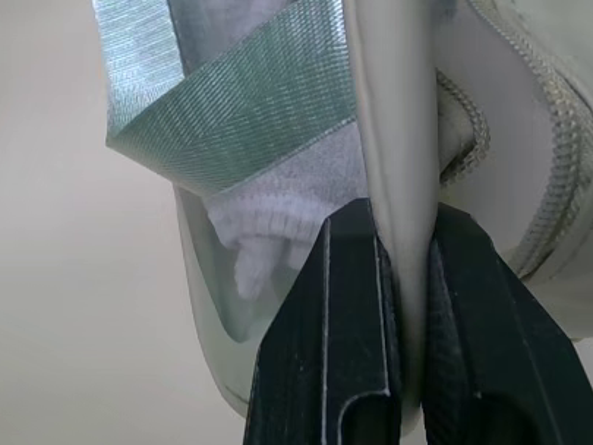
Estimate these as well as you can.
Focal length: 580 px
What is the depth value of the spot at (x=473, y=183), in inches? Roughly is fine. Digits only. 4
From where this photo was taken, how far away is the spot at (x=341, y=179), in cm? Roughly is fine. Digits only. 10
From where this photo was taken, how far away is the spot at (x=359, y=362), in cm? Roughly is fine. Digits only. 6
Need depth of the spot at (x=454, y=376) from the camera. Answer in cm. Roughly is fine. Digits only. 6
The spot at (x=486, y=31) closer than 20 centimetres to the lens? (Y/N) Y
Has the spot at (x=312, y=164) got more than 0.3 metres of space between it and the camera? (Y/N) N
